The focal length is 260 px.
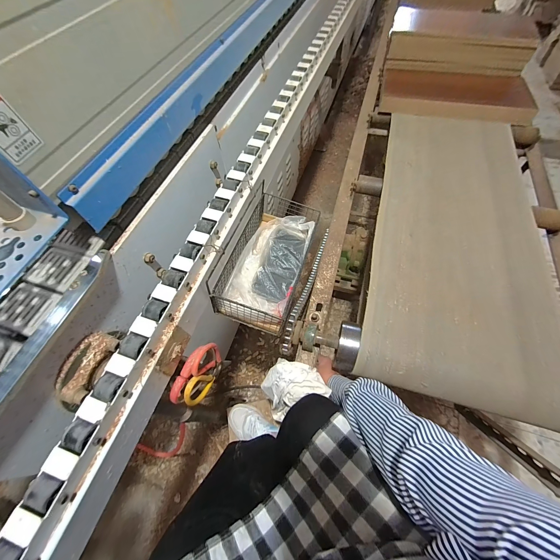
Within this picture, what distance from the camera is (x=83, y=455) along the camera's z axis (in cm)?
26.3

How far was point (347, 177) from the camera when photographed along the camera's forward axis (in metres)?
0.883

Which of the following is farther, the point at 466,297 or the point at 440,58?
the point at 440,58

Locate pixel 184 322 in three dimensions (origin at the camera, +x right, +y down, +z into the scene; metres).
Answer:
(-0.141, 0.062, 0.377)

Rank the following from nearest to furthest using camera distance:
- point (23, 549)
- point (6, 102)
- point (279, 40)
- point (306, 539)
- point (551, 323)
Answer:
1. point (23, 549)
2. point (6, 102)
3. point (306, 539)
4. point (551, 323)
5. point (279, 40)

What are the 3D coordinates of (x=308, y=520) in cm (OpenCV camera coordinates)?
(4.7, 40.1, 42.6)

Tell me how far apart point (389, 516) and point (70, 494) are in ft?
1.328

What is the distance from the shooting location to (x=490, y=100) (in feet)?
3.454

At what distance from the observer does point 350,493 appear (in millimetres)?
395

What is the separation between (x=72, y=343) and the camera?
0.366 m

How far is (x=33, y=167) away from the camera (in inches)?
11.11

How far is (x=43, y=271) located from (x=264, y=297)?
341 mm

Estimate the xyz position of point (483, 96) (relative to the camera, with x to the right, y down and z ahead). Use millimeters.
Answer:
(850, -767, 1067)

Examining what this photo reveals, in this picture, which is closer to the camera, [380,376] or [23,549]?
[23,549]

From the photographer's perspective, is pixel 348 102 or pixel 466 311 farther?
pixel 348 102

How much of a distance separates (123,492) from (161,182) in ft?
3.743

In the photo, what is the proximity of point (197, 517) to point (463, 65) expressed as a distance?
166.5 centimetres

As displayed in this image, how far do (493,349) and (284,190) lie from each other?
1.036 metres

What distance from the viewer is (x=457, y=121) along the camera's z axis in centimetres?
94.6

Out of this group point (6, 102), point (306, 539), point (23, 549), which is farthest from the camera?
point (306, 539)

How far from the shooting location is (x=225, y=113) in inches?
24.37

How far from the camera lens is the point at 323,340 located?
0.576 metres

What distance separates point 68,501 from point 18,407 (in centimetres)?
13.5
